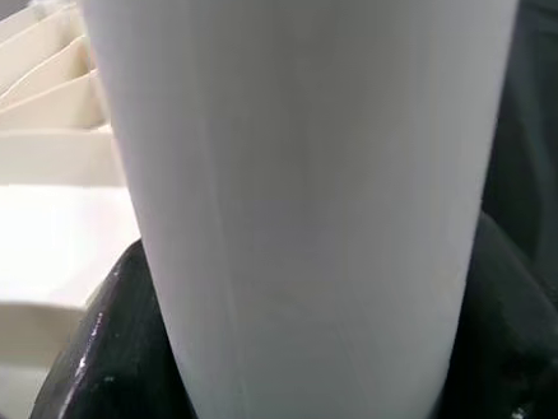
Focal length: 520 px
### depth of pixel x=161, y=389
6.0 centimeters.

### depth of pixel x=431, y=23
4.2 centimeters.

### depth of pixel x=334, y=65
4.1 centimeters.

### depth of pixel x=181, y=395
6.4 centimeters.

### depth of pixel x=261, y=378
5.5 centimeters.

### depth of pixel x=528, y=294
6.2 centimeters.

